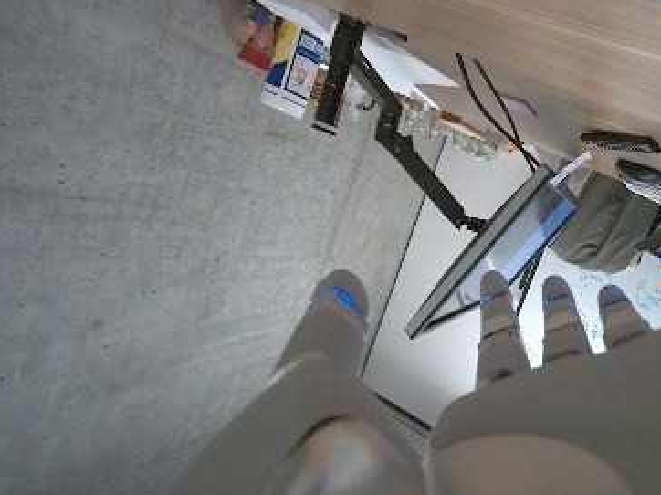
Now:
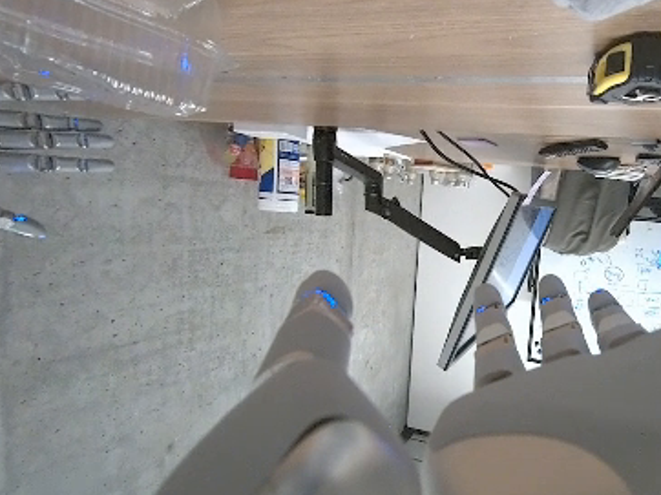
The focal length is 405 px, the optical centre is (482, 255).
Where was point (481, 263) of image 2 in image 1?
[479, 240]
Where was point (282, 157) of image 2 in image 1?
[299, 53]
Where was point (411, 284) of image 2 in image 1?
[403, 243]
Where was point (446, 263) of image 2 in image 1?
[444, 229]
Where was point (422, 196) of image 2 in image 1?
[440, 157]
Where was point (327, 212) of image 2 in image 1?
[332, 124]
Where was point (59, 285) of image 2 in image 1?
[5, 102]
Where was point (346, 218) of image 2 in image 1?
[354, 151]
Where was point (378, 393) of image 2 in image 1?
hidden
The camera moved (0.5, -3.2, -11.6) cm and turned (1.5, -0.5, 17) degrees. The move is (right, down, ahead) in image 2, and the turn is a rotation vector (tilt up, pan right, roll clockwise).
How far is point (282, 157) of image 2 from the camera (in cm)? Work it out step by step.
Match in image 1: (299, 53)
Lens distortion: small, but non-square pixels can throw off triangulation
Estimated depth ≈ 116.5 cm
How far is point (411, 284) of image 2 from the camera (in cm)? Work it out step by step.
Match in image 1: (403, 243)
Lens distortion: small
Corrected for the turn = (403, 243) rotated by (-1.5, 0.5, -17) degrees = (408, 277)
Parallax in y = 277 - 284 = -7 px, too small to triangulate
Estimated depth ≈ 262.8 cm
